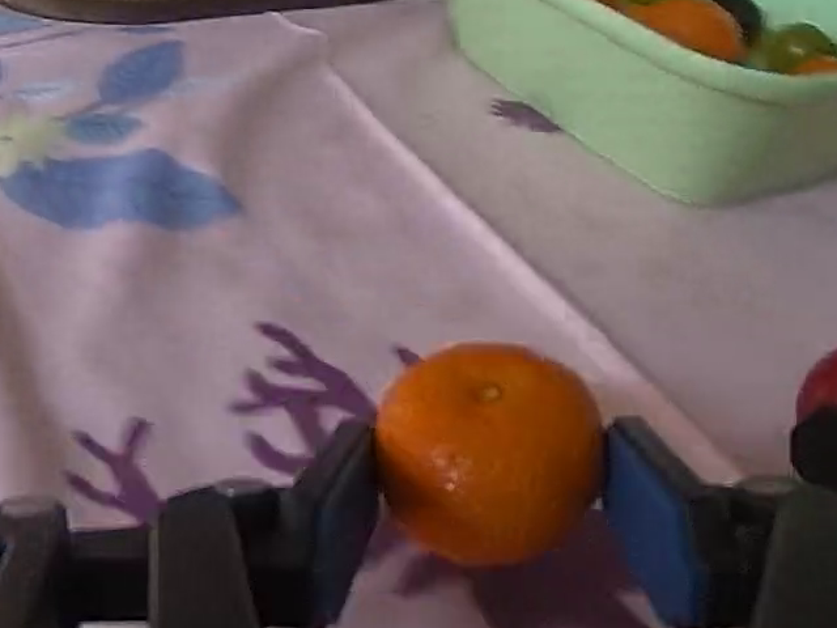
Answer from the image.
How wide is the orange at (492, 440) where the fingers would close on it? 1.3 inches
